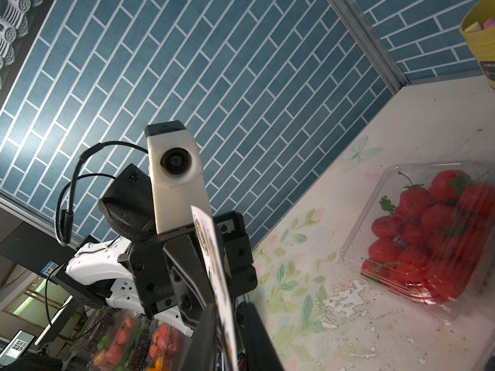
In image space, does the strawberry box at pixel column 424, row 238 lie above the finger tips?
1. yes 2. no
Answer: 1
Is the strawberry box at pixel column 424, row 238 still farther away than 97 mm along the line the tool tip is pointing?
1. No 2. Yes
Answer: 2
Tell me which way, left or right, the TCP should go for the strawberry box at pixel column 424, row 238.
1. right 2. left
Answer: 1
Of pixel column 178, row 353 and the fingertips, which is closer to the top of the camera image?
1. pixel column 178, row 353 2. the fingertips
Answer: 2
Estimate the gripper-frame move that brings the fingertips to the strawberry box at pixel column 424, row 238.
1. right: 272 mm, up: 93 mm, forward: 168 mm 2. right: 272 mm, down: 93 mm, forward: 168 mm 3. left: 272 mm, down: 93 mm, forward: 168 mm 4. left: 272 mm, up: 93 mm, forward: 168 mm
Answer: 2
